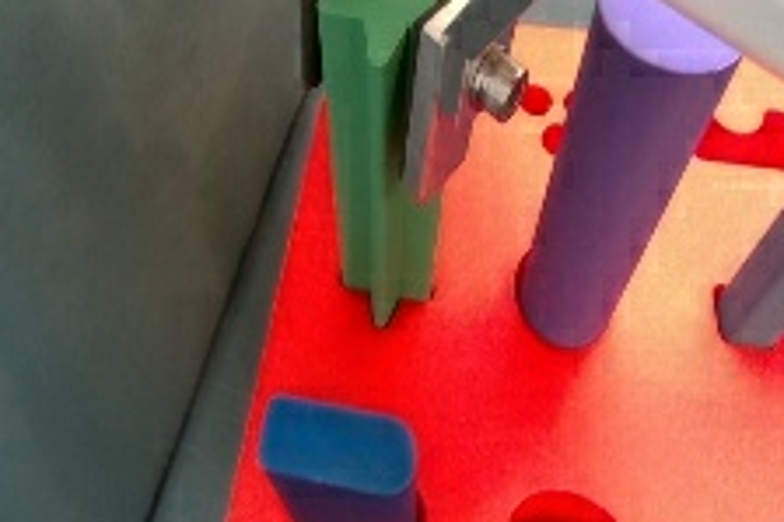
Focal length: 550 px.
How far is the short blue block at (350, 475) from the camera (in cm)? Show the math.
True size ~ 4.0 cm
Opposite edges: (260, 457), (415, 488)
Size in pixels = sqrt((415 - 260)**2 + (488 - 457)**2) = 158 px
Distance = focal length * true size / size in pixels = 550 * 4.0 / 158 = 13.9 cm
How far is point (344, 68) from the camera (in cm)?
14.1
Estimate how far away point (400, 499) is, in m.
0.141
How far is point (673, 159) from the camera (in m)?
0.141
